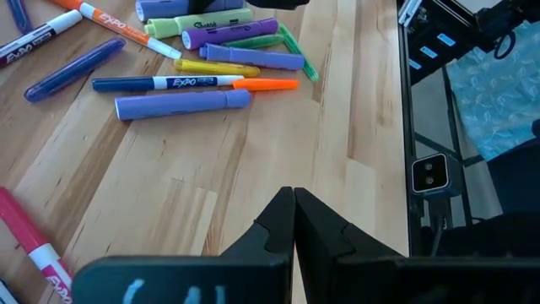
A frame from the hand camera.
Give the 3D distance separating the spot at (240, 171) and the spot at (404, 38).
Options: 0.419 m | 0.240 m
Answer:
0.419 m
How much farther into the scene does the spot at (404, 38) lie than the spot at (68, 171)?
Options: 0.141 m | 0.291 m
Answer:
0.291 m
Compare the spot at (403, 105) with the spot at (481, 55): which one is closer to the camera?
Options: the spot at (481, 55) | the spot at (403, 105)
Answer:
the spot at (403, 105)
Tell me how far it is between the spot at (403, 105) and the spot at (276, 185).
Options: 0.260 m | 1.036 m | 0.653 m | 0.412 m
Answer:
0.260 m
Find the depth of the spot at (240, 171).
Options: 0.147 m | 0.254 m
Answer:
0.254 m
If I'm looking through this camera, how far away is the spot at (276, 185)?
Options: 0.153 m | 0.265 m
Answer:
0.265 m
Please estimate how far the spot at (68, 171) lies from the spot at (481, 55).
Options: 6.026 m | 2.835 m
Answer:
2.835 m
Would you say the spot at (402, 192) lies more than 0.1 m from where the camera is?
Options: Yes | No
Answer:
Yes
